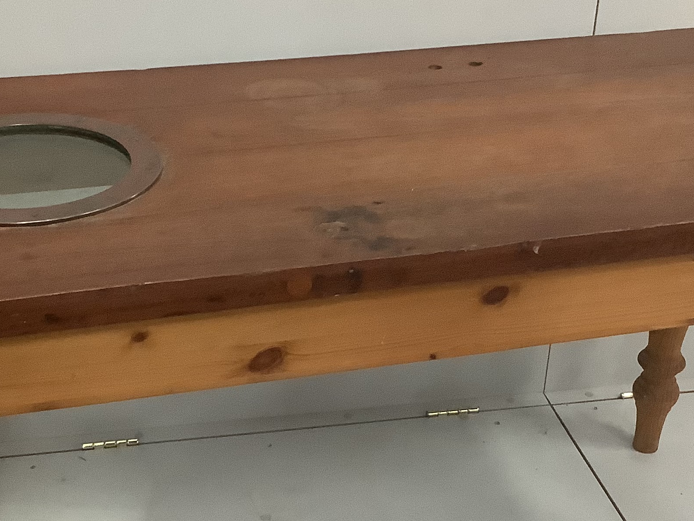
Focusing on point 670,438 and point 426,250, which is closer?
point 426,250

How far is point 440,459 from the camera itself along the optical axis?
6.00ft

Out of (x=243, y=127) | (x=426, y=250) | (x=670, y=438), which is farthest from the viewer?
(x=670, y=438)

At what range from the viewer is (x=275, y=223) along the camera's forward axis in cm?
109

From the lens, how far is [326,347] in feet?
3.58

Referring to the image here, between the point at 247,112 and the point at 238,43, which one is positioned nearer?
the point at 247,112

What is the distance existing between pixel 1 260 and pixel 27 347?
0.28 feet

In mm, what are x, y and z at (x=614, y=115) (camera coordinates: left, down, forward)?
(-314, -169, 1345)

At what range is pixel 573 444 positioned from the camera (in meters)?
1.87

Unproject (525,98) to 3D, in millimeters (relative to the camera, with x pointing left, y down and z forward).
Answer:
(-215, -194, 1384)

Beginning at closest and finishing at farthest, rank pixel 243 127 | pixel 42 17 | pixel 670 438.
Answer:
pixel 243 127, pixel 42 17, pixel 670 438

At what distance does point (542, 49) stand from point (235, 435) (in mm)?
802

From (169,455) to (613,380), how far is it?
81cm

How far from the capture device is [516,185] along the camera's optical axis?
1.17 meters

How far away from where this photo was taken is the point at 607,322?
117cm

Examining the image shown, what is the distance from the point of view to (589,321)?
1165 mm

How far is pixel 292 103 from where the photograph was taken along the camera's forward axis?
4.47 feet

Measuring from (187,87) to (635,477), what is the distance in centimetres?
95

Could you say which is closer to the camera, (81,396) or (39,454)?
(81,396)

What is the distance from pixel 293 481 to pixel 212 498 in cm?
13

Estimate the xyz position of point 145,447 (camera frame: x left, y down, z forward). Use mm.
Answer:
(336, 311, 1843)

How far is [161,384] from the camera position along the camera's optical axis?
1066 millimetres

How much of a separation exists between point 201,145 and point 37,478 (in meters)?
0.77
